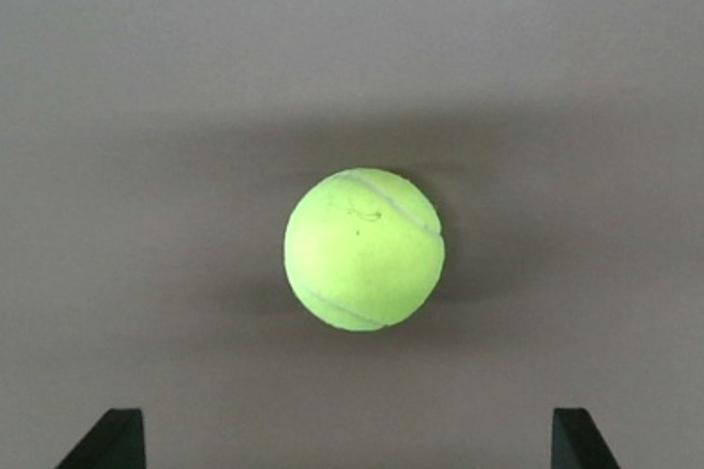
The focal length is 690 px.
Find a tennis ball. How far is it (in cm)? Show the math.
Position in the image: (364, 252)
Opposite edges: (365, 168), (365, 330)
Size in the image = 330 − 168 = 162 px
Physical size ≈ 6.5 cm
Distance from the camera = focal length × physical size / size in the image = 690 × 6.5 / 162 = 27.7 cm
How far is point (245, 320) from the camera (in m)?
0.328
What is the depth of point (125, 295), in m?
0.325
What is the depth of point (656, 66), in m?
0.299
